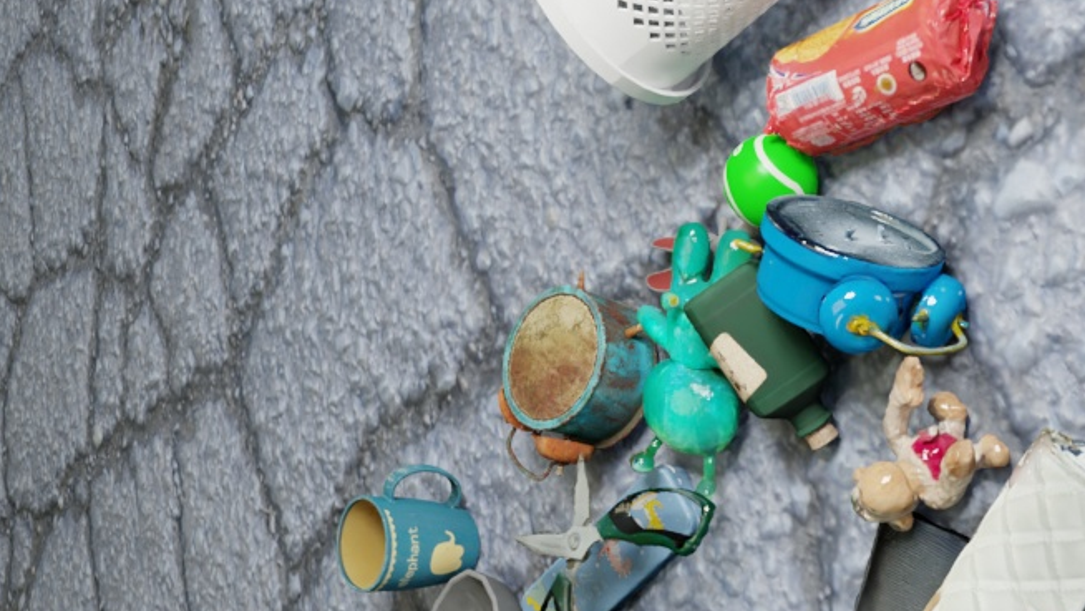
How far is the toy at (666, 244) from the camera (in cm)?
112.0
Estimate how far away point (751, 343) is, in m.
0.99
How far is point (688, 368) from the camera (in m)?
1.05
